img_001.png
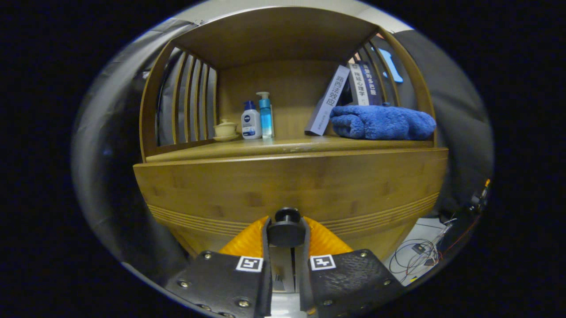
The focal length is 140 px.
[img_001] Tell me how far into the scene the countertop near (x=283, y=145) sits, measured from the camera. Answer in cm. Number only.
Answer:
16.8
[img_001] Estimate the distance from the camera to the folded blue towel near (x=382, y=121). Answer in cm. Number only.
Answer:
15.6
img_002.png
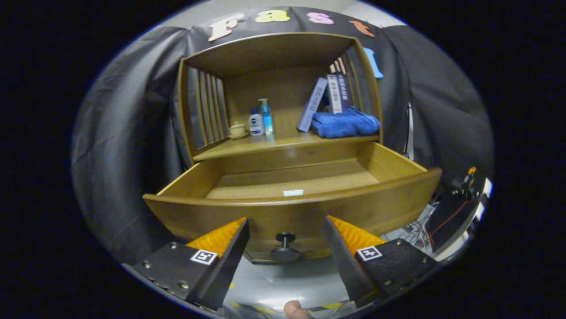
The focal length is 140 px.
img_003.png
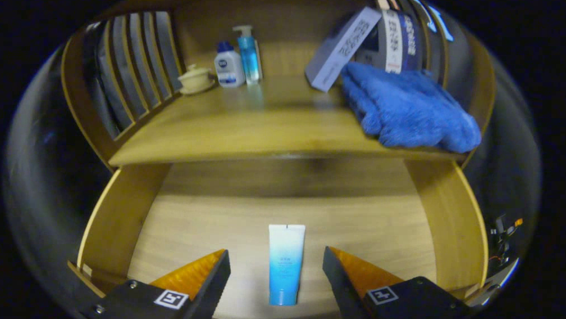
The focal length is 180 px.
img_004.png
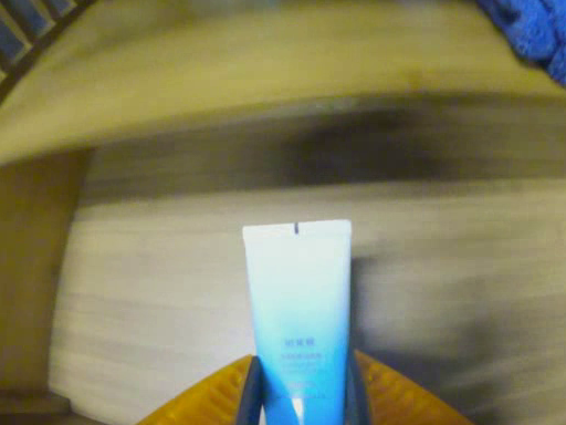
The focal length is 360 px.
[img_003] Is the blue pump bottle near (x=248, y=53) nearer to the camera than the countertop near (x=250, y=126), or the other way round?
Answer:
countertop
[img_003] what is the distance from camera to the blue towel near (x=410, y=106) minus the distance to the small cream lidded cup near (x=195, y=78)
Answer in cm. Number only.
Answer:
-19.4
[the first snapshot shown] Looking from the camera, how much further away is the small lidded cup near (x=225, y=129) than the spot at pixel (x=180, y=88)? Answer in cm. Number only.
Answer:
16.2
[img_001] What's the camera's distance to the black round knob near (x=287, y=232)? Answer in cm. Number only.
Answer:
11.8
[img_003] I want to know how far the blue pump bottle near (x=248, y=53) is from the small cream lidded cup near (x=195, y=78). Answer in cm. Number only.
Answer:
13.4
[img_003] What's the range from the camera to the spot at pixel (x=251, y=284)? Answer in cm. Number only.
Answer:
17.9
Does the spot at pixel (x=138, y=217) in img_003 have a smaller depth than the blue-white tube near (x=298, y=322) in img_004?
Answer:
no
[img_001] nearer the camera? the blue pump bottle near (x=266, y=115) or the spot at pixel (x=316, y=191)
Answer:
spot at pixel (x=316, y=191)
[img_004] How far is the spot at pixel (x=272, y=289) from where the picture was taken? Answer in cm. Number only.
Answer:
12.7
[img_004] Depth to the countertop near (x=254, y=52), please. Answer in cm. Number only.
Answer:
18.5
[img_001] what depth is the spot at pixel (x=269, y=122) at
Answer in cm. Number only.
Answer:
43.7
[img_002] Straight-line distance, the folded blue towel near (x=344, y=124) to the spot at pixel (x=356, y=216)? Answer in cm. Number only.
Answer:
26.3
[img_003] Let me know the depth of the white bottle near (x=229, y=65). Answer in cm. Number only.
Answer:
33.7
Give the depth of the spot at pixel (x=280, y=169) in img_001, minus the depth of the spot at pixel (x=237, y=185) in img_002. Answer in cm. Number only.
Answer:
-27.3
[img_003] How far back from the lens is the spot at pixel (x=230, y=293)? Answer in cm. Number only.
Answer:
16.8
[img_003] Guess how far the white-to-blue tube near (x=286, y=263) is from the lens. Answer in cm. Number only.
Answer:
17.9
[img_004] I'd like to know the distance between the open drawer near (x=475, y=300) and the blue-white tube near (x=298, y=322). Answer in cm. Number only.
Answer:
16.0
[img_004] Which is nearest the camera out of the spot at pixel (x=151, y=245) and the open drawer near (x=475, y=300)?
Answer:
open drawer near (x=475, y=300)
